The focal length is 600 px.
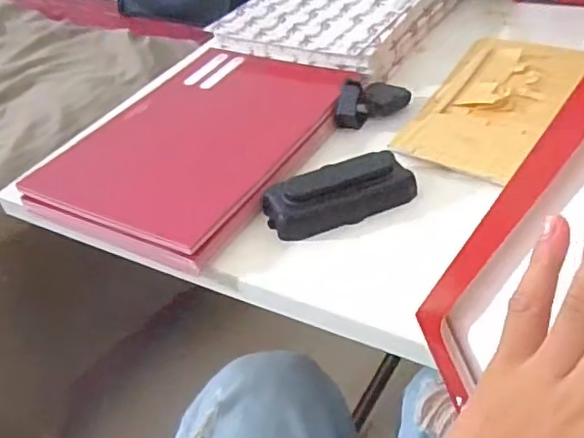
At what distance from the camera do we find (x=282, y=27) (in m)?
0.61

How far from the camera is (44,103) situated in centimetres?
83.2

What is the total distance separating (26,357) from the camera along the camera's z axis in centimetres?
74.9

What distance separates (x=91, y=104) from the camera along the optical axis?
82.8 cm

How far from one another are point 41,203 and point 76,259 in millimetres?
330

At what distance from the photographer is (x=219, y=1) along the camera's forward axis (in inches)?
42.10

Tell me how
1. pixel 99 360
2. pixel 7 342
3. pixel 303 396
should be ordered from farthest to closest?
pixel 99 360 → pixel 7 342 → pixel 303 396

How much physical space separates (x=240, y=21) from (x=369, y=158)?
0.27 metres

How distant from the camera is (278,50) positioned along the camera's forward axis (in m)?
0.59

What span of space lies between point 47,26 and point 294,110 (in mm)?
701

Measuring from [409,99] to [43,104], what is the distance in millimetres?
542

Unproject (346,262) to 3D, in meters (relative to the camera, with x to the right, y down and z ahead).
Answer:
(0.038, 0.030, 0.412)

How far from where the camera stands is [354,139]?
1.628 feet

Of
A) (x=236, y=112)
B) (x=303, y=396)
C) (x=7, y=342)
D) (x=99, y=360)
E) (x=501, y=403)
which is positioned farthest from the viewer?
(x=99, y=360)

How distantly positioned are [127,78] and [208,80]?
0.36 meters

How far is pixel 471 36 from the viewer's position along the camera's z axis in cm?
62.6

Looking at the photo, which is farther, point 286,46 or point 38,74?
point 38,74

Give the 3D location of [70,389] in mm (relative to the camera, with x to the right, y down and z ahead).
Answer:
(-296, 228, 807)

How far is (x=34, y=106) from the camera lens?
2.725 feet

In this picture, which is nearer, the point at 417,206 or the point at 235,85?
the point at 417,206

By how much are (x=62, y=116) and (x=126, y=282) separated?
24.2cm

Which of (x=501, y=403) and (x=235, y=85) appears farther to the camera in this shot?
(x=235, y=85)

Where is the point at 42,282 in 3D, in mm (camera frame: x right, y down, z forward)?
(-309, 79, 747)
